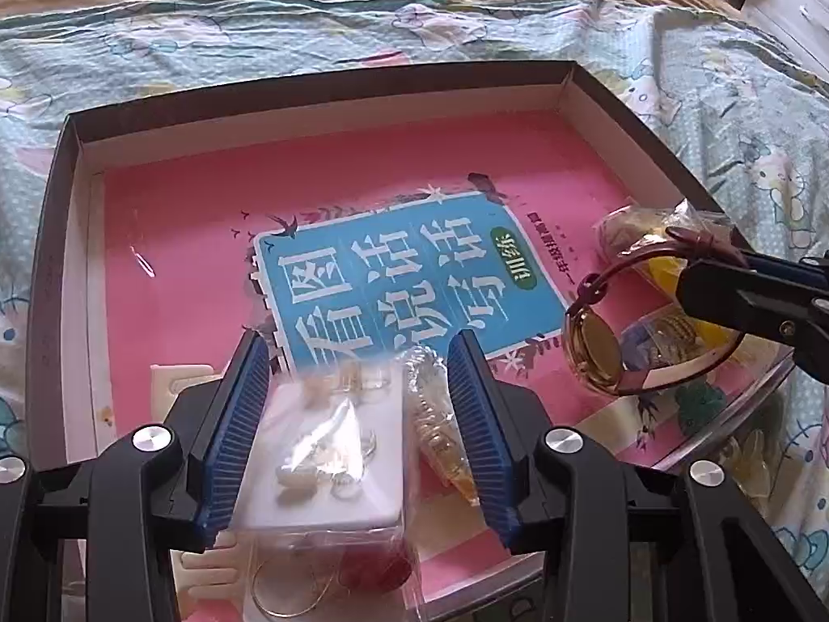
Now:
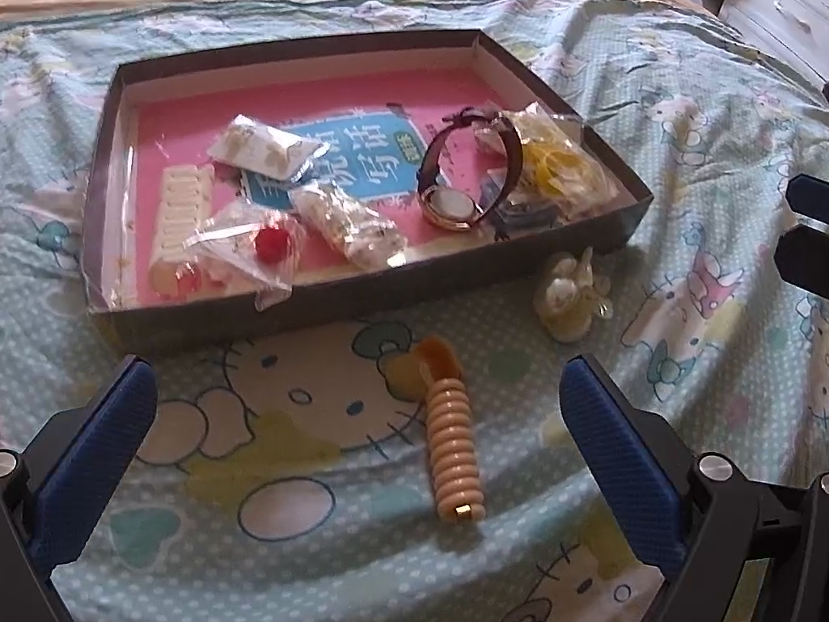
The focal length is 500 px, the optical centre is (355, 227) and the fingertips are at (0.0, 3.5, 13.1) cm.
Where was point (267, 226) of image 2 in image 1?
[365, 536]
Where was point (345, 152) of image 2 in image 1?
[429, 272]
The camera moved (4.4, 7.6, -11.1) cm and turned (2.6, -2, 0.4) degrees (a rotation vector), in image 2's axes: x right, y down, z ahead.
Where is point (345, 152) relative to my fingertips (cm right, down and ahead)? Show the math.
Match in image 1: (429, 272)
Lens distortion: small
Corrected for the turn = (429, 272) rotated by (-2.6, 2, -0.4) degrees = (448, 295)
Shift in y = 295 - 152 = 143 px
Pixels from centre = 295 - 227 = 68 px
Depth = (focal length * move down - pixels from centre * move ahead) / shift = (500 * 7.6 - 68 * (-11.1)) / 143 = (3800 - (-754.8)) / 143 = 4554.8 / 143 = 31.9 cm
Right of the camera = (x - centre x) * depth / focal length = (345 - 355) * 31.9 / 500 = -0.6 cm
Down from the camera = (y - centre y) * depth / focal length = (152 - 227) * 31.9 / 500 = -4.8 cm
From the fingertips = (right, down, depth) - fingertips = (-0.6, -4.8, 31.9) - (0.0, 3.5, 13.1) = (-0.6, -8.3, 18.8) cm
Is that point where the fingertips would close? no
